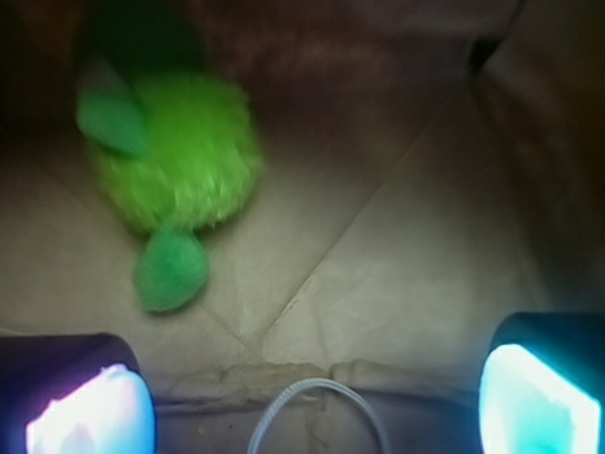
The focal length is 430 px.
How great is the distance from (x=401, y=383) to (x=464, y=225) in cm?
4.5

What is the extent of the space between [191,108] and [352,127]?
0.05m

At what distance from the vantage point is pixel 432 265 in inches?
4.47

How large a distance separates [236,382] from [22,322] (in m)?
0.06

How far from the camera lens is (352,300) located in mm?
111

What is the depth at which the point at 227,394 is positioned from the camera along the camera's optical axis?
0.10 meters

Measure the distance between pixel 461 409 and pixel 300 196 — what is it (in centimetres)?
6.7

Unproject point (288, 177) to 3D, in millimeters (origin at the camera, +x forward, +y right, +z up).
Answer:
(122, -4, 14)

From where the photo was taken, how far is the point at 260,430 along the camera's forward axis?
99 mm

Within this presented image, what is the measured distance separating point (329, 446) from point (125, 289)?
63mm

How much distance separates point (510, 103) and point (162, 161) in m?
0.10

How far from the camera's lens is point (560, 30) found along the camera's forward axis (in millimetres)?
98

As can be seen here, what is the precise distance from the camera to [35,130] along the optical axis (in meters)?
0.12

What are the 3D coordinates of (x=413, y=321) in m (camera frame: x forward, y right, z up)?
(0.109, 0.028, -0.024)

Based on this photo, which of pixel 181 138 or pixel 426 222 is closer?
pixel 181 138

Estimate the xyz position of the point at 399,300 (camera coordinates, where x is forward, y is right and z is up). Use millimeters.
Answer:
(111, 25, -19)

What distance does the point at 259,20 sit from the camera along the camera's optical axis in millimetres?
121

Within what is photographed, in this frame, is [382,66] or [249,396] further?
[382,66]

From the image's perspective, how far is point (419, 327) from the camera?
0.11m

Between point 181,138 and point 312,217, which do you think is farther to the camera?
point 312,217

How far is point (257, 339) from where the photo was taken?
107 millimetres
